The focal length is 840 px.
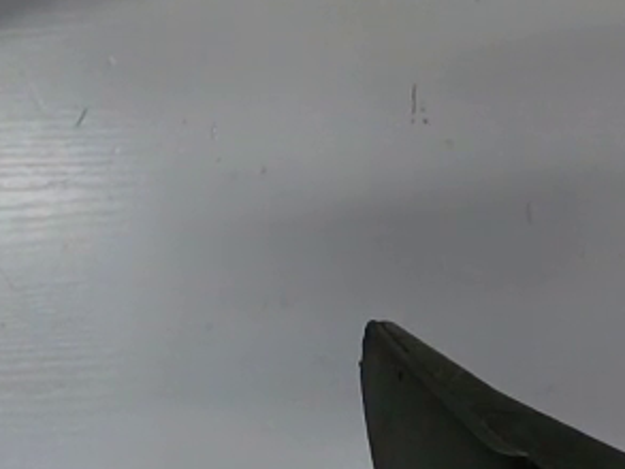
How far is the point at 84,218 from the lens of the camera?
29.0cm

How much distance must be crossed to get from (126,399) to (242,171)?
0.092m

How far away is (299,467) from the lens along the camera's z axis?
0.307 m

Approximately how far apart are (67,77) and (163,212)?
0.190ft

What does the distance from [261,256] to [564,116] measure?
116 mm

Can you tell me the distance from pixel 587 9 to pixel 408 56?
63mm

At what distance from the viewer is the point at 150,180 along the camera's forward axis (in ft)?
0.955

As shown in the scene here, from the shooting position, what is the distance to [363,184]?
0.983ft

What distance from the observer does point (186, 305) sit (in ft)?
0.973

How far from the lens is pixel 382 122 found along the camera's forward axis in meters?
0.298

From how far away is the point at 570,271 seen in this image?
0.311 meters

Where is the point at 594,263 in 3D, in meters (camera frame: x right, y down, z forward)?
(0.097, 0.010, 0.311)

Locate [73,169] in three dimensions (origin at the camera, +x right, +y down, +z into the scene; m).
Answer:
(-0.084, -0.023, 0.288)

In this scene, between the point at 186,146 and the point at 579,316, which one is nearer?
the point at 186,146

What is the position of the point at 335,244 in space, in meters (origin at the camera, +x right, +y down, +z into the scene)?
(0.007, 0.003, 0.300)

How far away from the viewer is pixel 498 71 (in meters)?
0.301

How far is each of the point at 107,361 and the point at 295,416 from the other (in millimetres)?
71

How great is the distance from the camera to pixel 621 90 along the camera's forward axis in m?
0.307

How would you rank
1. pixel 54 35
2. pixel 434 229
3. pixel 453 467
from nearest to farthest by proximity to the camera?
pixel 453 467 < pixel 54 35 < pixel 434 229

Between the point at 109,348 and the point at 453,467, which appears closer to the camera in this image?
the point at 453,467

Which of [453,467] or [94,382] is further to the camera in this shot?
[94,382]

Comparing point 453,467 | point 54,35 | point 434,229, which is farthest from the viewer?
point 434,229

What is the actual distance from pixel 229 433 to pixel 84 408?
0.053 m
